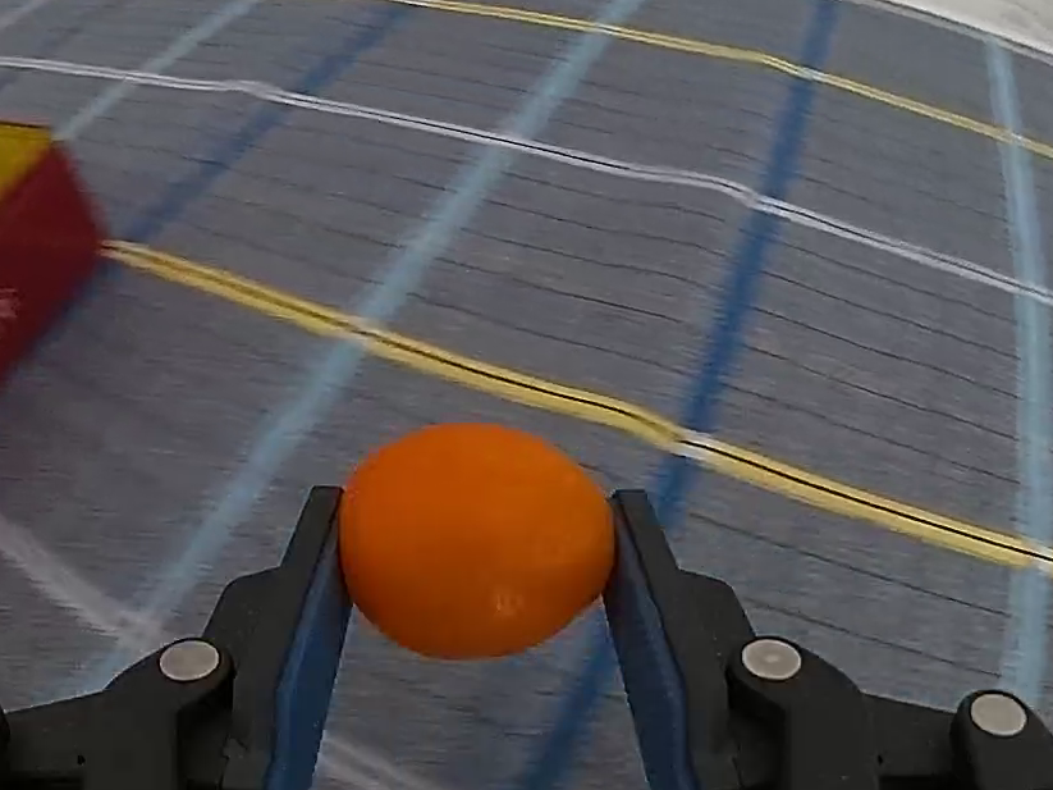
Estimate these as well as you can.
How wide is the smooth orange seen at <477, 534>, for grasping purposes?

3.7 centimeters

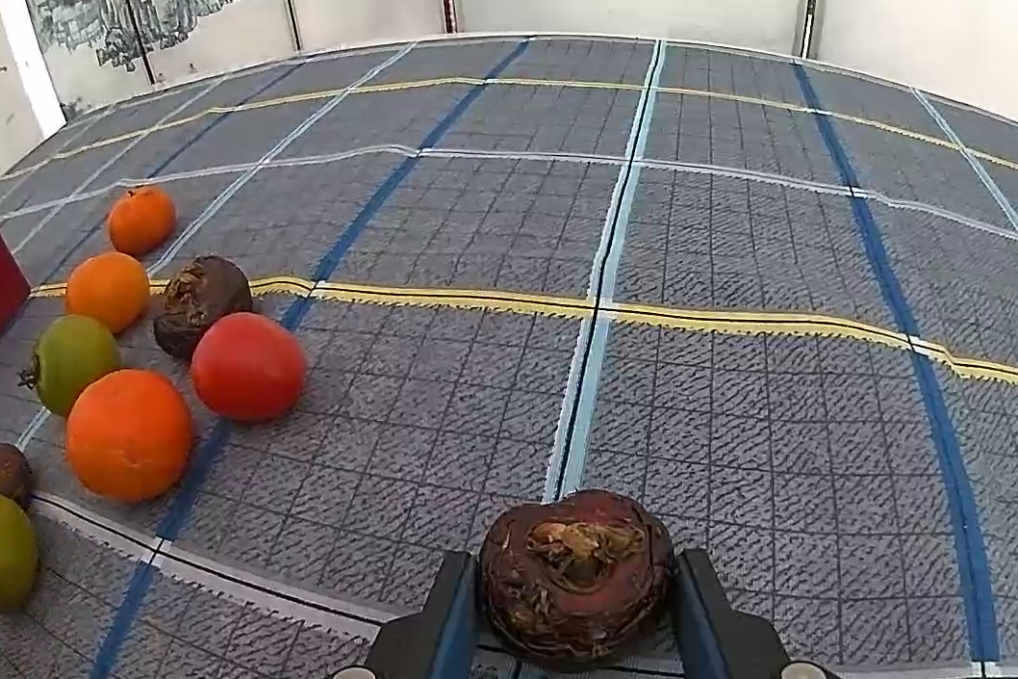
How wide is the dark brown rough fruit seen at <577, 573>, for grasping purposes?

3.6 centimeters

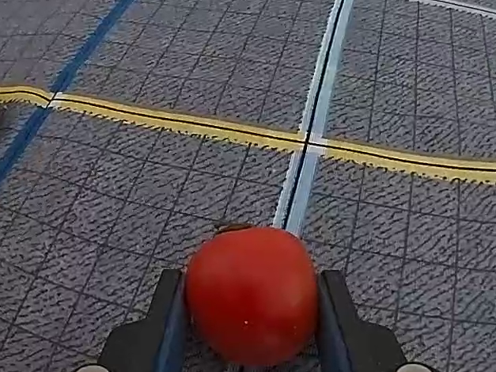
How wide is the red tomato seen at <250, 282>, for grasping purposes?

3.0 centimeters

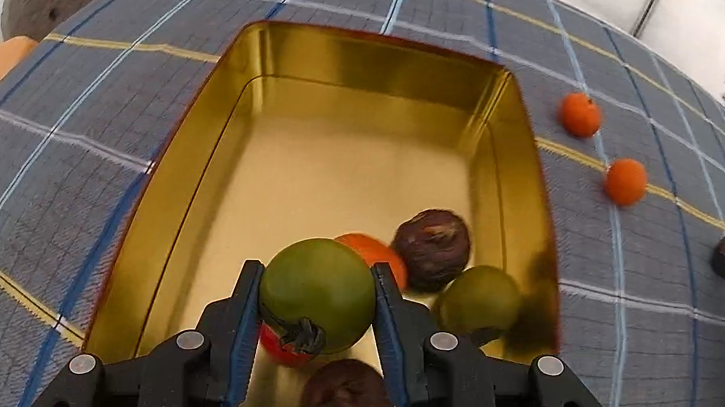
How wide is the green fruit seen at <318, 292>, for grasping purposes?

3.2 centimeters

